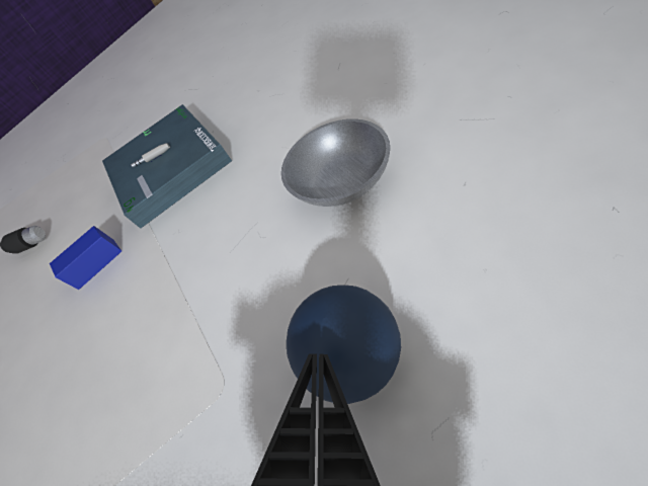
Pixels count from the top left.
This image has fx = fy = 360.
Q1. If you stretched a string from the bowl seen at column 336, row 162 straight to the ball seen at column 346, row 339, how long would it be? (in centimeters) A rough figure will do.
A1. 17 cm.

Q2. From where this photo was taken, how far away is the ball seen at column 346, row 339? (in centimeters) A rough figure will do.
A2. 15 cm.

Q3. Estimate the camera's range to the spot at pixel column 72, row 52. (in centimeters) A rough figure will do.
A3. 68 cm.

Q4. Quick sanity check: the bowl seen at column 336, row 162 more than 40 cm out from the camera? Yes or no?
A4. No.

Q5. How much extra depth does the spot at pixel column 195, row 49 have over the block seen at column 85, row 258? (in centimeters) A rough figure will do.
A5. 22 cm.

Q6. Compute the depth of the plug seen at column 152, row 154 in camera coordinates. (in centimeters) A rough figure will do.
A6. 34 cm.

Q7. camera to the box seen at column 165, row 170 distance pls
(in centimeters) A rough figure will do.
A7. 33 cm.

